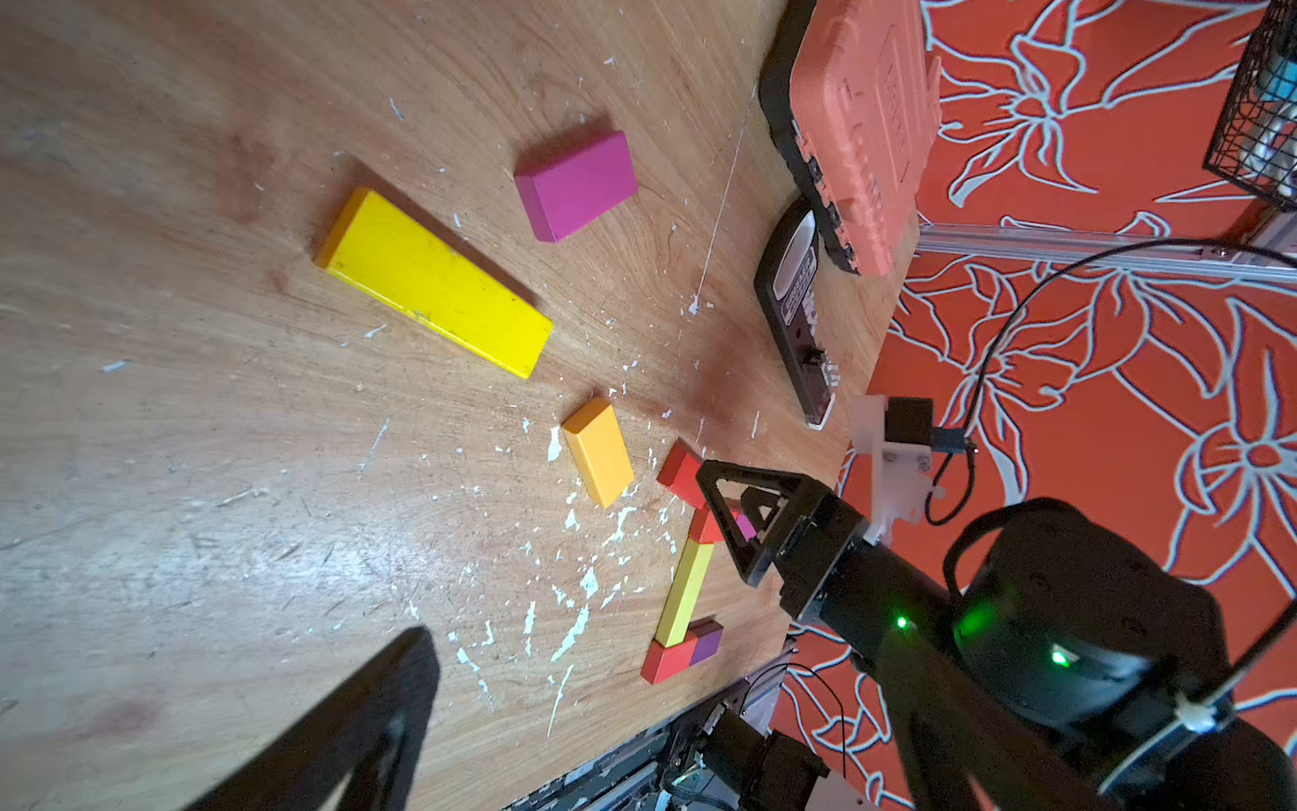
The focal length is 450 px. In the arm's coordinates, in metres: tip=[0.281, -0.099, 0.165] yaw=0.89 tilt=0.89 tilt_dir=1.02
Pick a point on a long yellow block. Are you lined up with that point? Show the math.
Long yellow block: pixel (436, 280)
Where the gripper would land if it went straight down: (370, 437)
Gap right in the picture ≈ 0.029 m
Gap up in the picture ≈ 0.056 m
Picture right, in the arm's axes = (cos(yaw), sin(yaw)) = (cos(0.89), sin(0.89)) = (0.629, 0.777)
Picture up, in the arm's axes = (-sin(yaw), cos(yaw)) = (-0.777, 0.629)
Move = gap right · picture right + gap up · picture up = 0.029 · (0.629, 0.777) + 0.056 · (-0.777, 0.629) = (-0.025, 0.058) m
Goal = tip + move = (0.281, -0.099) + (-0.025, 0.058) = (0.256, -0.041) m
Distance to move = √((-0.025)² + 0.058²) = 0.063 m
Lined up (within 0.02 m)? 0.063 ≥ 0.02, so no
